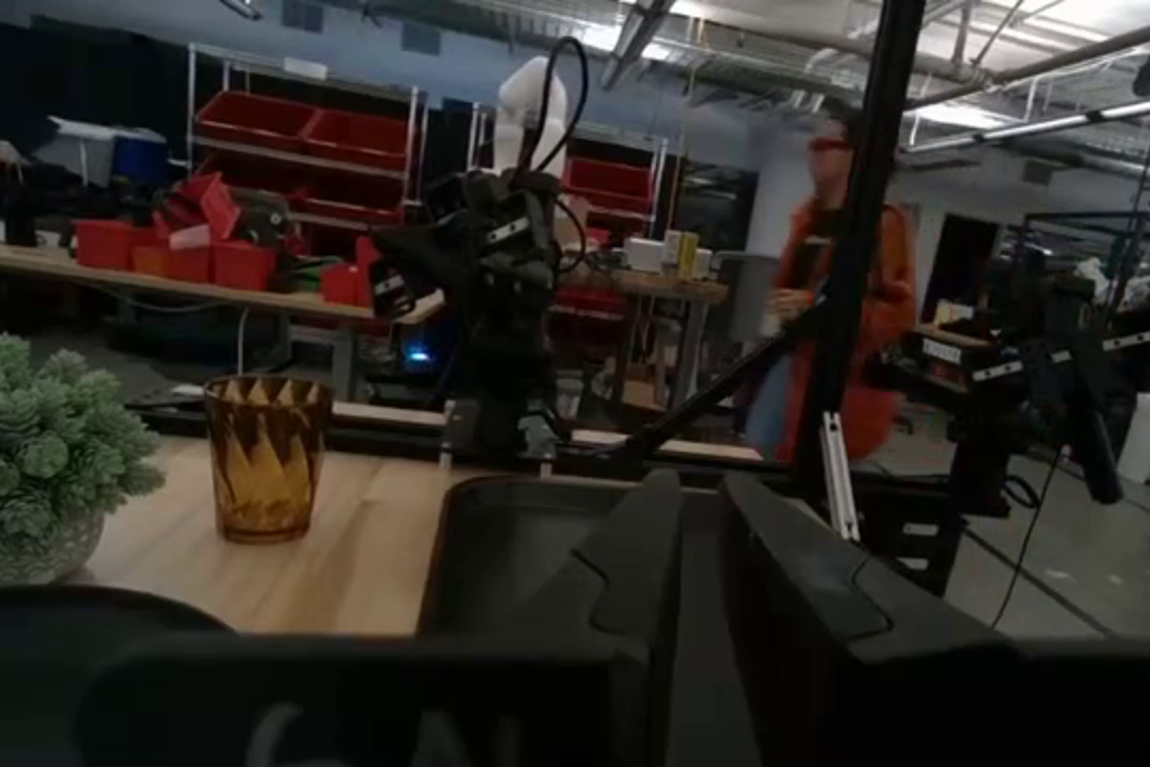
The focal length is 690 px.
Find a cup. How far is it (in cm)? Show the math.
Position in the image: (267, 408)
Edge pixels: (268, 378), (268, 542)
Apparent span = 542 - 378 = 164 px
Physical span ≈ 12.5 cm
Distance = focal length × physical span / apparent span = 690 × 12.5 / 164 = 52.6 cm
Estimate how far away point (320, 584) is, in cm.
47.5
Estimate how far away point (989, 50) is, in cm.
393.3
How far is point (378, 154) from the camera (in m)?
3.757
